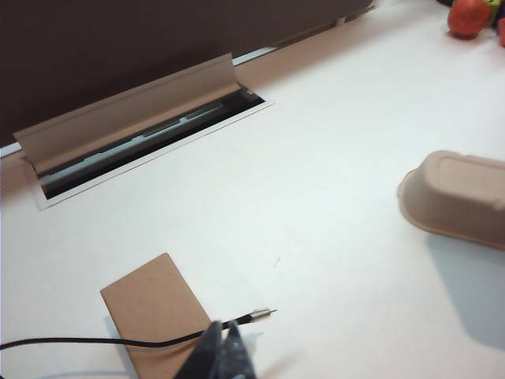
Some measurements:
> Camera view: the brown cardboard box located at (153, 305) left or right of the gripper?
Left!
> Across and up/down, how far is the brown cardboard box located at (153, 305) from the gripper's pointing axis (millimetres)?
Move the gripper 83 millimetres left and 157 millimetres down.
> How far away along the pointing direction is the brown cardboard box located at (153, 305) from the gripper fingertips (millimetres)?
About 156 millimetres along the axis.
